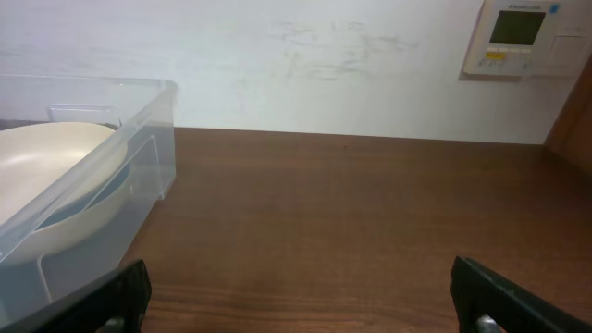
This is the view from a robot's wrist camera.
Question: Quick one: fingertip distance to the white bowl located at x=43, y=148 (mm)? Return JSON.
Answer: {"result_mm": 434}

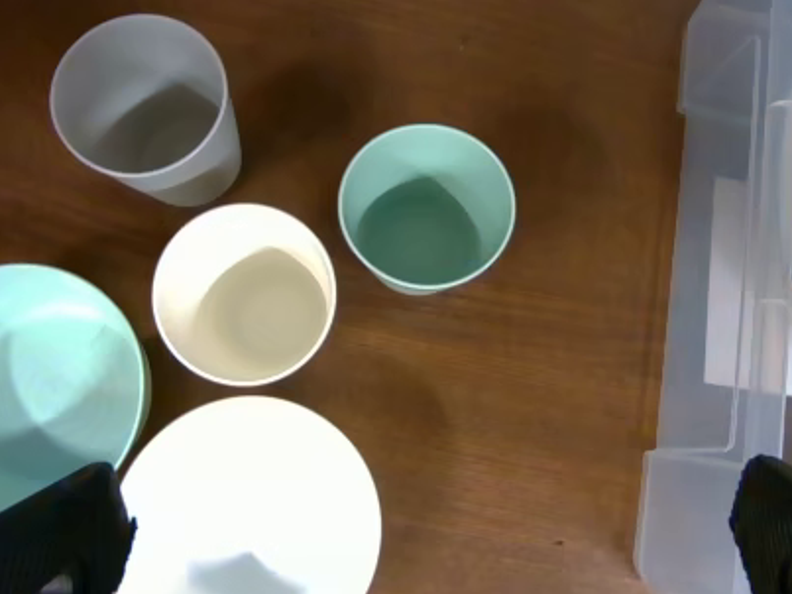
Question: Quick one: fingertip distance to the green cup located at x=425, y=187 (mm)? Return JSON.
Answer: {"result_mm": 270}

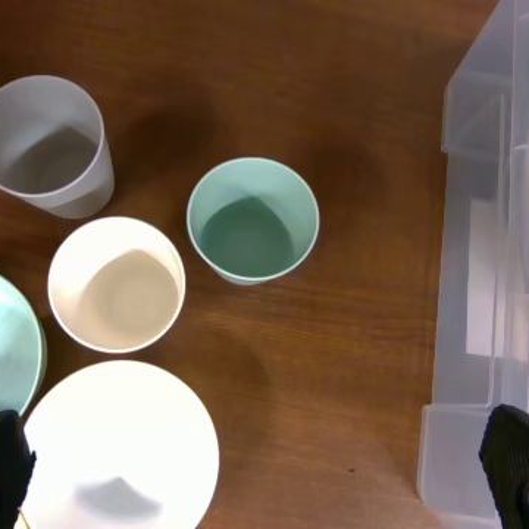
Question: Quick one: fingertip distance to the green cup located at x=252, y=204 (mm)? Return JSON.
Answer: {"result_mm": 270}

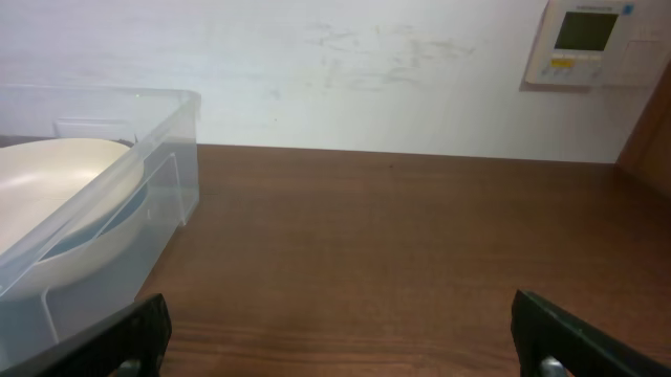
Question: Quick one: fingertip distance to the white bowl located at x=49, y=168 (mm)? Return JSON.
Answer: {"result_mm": 434}

